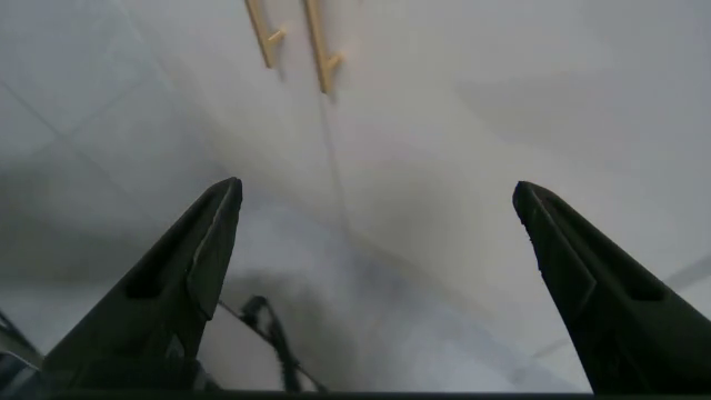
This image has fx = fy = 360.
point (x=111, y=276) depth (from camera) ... 849 mm
